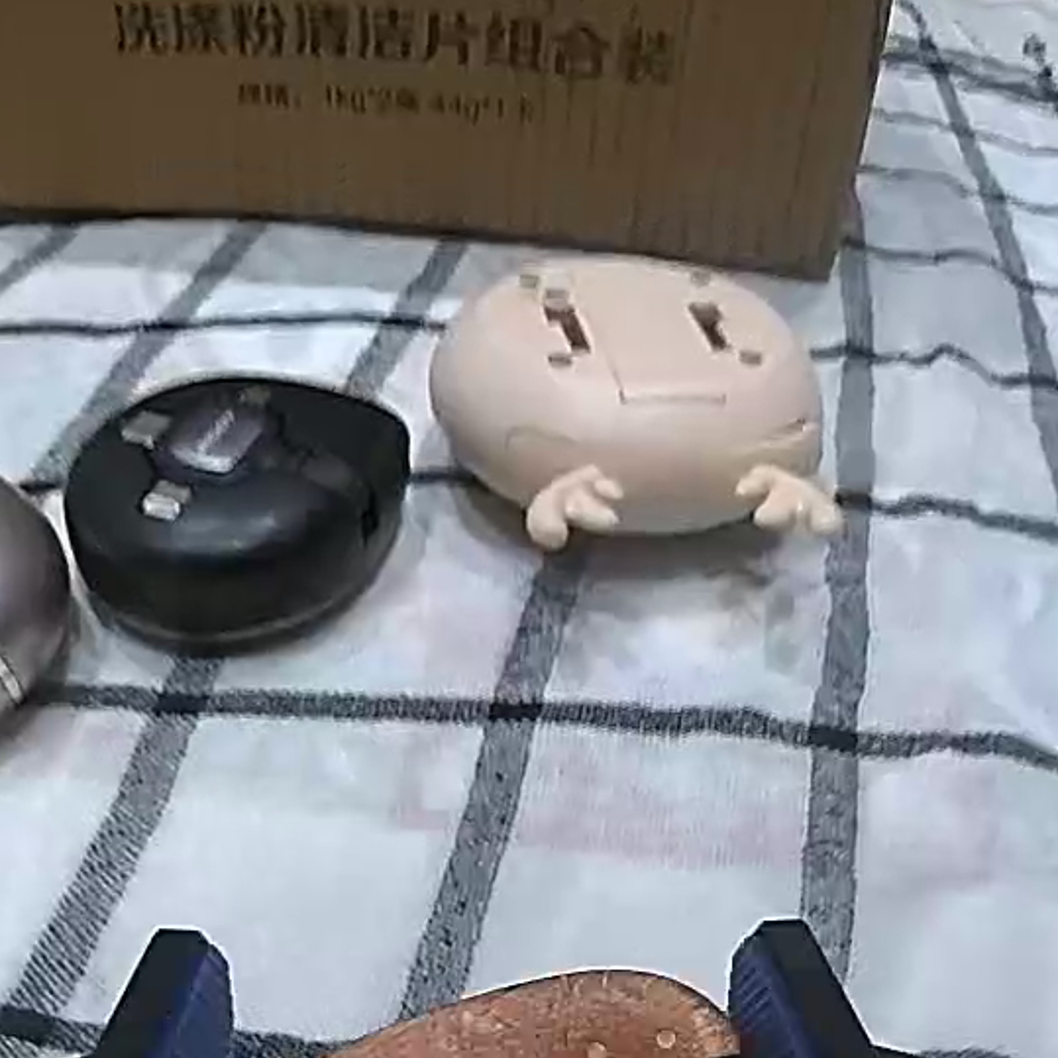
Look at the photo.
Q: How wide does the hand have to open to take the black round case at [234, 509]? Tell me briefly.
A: About 5.4 cm.
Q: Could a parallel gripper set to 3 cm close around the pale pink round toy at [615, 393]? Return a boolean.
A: false
